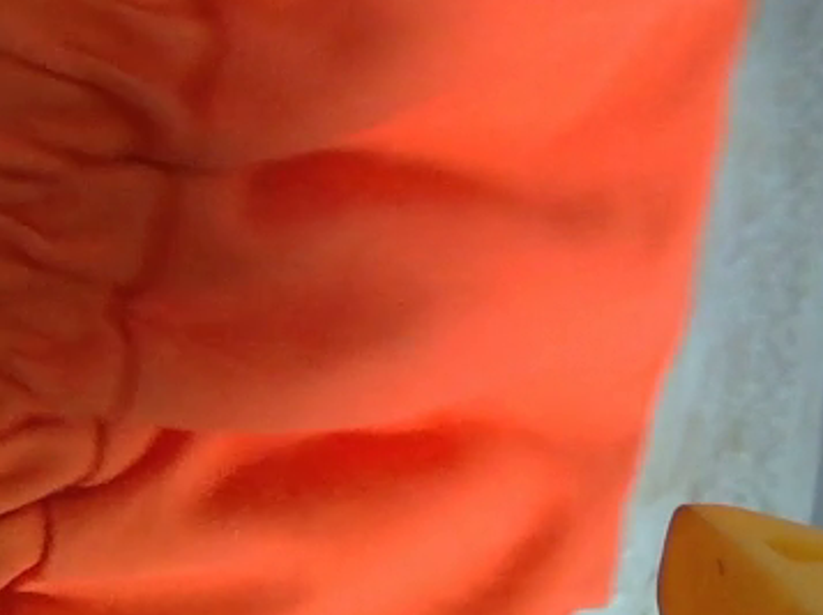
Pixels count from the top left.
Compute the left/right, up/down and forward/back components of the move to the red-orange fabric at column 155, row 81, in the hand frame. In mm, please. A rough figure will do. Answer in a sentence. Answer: Along the gripper's own axes, the red-orange fabric at column 155, row 81 is offset from the fingertips by 19 mm left, 40 mm up and 32 mm forward.
